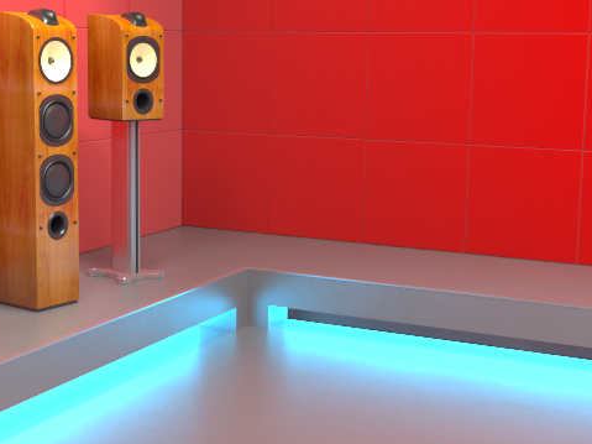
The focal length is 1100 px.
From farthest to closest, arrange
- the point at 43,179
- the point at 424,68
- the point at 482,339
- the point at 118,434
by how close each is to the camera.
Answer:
the point at 424,68 > the point at 482,339 > the point at 43,179 > the point at 118,434

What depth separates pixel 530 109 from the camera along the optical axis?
486 cm

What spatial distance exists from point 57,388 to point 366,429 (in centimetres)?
109

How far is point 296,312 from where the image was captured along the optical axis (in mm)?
4800

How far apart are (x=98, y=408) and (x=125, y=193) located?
1042 mm

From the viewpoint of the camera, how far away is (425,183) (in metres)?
5.10

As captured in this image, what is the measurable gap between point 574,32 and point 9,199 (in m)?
2.49

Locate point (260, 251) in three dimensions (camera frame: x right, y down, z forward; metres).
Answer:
(-0.17, 0.14, 5.02)

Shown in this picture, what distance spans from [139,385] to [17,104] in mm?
1064

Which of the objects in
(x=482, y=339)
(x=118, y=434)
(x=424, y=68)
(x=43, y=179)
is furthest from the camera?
(x=424, y=68)

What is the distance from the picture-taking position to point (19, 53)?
3694mm

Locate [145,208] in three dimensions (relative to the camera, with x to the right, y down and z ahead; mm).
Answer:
(-739, -67, 5340)

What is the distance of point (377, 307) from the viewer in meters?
4.42

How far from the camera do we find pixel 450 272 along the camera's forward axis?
464cm

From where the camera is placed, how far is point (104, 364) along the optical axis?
371 cm

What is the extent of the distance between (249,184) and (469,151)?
3.73 ft

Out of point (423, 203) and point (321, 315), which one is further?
point (423, 203)

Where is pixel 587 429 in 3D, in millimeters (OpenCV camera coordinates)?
(914, 651, 3513)

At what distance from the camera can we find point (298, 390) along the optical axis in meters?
3.83

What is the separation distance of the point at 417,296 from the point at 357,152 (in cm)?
109

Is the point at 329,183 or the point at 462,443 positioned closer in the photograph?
the point at 462,443

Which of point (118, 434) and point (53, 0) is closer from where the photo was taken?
point (118, 434)

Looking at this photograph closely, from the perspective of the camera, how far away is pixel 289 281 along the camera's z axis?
4567mm
